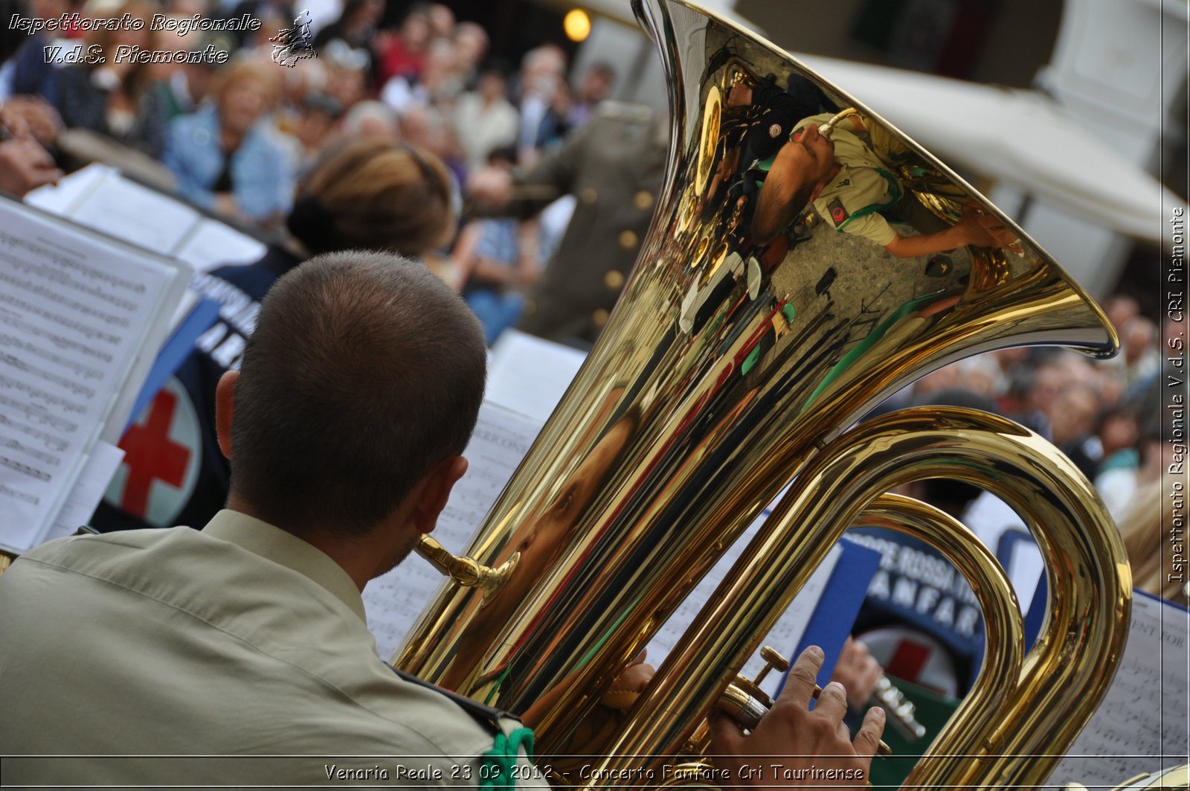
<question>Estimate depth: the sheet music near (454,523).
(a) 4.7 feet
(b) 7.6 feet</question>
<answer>(a) 4.7 feet</answer>
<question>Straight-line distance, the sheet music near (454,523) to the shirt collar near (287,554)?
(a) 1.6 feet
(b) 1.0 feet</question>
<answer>(a) 1.6 feet</answer>
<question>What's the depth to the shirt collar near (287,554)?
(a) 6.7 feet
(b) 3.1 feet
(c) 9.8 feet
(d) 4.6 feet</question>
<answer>(b) 3.1 feet</answer>
